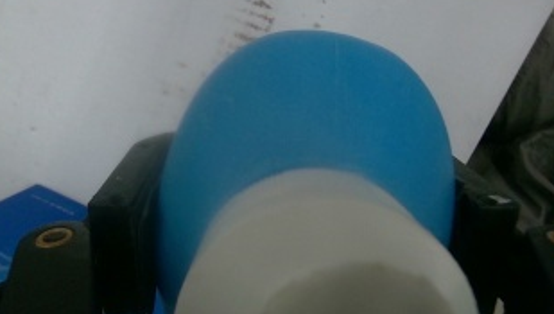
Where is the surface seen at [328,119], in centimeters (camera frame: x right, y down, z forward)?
(1.0, -0.7, 7.8)

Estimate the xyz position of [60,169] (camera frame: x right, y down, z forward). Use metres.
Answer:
(-0.229, 0.014, 0.393)

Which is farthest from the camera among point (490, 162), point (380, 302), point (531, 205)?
point (490, 162)

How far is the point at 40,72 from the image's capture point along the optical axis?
1.215 feet

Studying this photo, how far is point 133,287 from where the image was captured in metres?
0.075

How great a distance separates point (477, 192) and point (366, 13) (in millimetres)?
308

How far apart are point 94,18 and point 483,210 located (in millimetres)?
383

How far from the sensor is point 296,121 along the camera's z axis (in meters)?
0.077

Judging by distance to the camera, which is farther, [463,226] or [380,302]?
[463,226]

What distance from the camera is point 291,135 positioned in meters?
0.076

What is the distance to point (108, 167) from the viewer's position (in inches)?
15.41

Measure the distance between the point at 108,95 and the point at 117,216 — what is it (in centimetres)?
34.2

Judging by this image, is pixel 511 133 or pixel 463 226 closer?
pixel 463 226

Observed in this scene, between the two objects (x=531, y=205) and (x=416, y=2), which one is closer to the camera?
(x=416, y=2)

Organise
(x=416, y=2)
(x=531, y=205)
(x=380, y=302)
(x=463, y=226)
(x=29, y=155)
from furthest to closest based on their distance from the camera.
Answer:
1. (x=531, y=205)
2. (x=29, y=155)
3. (x=416, y=2)
4. (x=463, y=226)
5. (x=380, y=302)

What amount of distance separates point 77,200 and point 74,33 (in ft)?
0.567

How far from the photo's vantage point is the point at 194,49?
0.365 m

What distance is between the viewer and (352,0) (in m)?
0.355

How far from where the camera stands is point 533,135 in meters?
0.482

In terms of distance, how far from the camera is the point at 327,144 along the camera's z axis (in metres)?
0.076

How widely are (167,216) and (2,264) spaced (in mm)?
274

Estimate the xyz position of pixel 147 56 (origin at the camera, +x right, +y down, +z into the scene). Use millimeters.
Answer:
(-126, -98, 366)

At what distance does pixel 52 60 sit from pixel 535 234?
1.360ft
